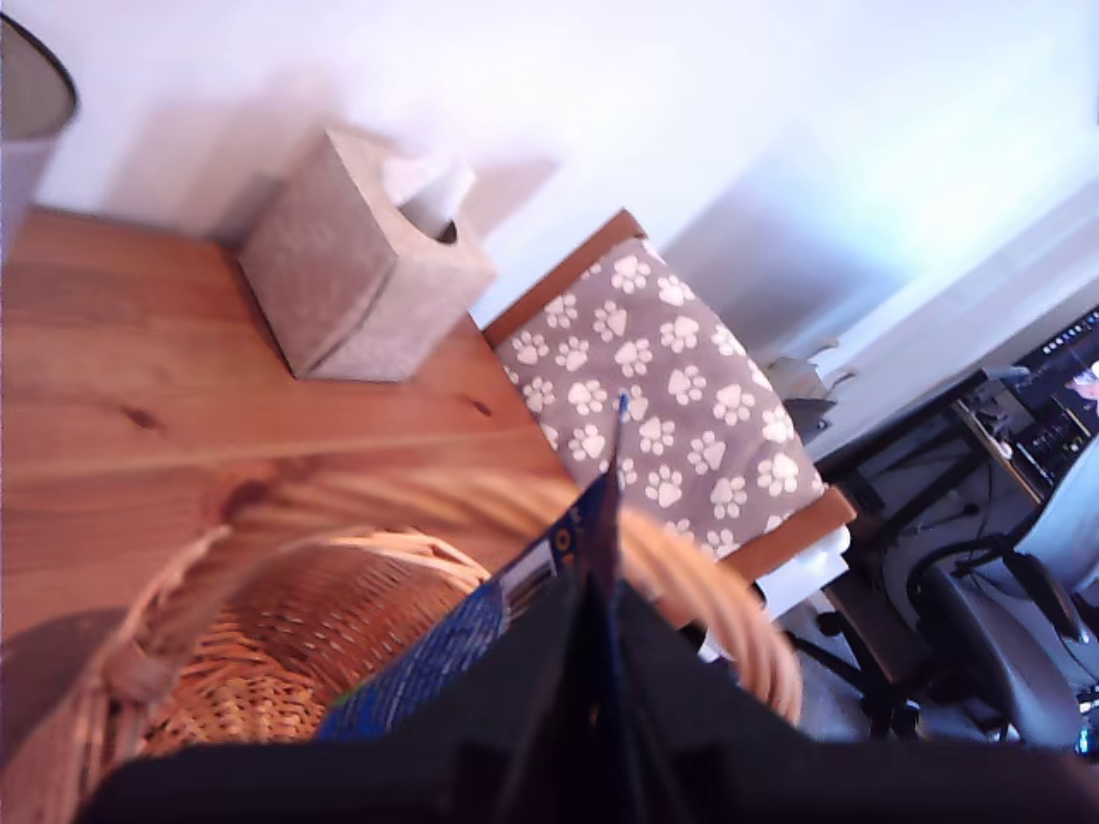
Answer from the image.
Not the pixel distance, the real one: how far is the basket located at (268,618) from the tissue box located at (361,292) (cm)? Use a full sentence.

Between the basket located at (268,618) and the tissue box located at (361,292), the distance is 21.0 centimeters.

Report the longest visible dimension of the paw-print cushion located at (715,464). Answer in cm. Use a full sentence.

The estimate for the length of the paw-print cushion located at (715,464) is 26.2 centimeters.

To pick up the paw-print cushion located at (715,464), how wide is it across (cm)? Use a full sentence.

Measured across, the paw-print cushion located at (715,464) comes to 17.8 centimeters.

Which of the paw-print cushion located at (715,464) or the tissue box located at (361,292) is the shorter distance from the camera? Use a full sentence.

Measured from the camera, the closer of the paw-print cushion located at (715,464) and the tissue box located at (361,292) is the tissue box.

